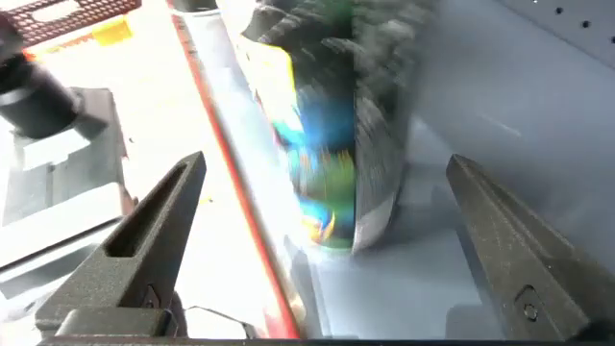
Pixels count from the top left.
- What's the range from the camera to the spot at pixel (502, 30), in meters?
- 0.289 m
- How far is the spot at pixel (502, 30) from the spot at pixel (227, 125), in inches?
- 10.4 in
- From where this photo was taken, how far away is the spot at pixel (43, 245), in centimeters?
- 33.4 cm
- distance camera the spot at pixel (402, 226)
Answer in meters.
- 0.194 m
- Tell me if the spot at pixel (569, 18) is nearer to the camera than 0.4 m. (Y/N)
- Y
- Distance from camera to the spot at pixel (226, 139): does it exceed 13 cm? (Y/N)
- Y
